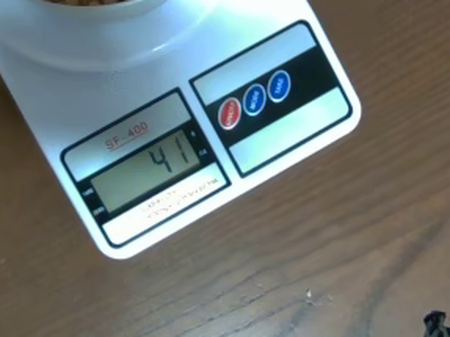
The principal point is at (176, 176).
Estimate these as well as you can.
Determine the vector, in cm, from the camera's origin to the display, with components along x right, y up, z backward.
(-0.5, 0.9, -25.2)
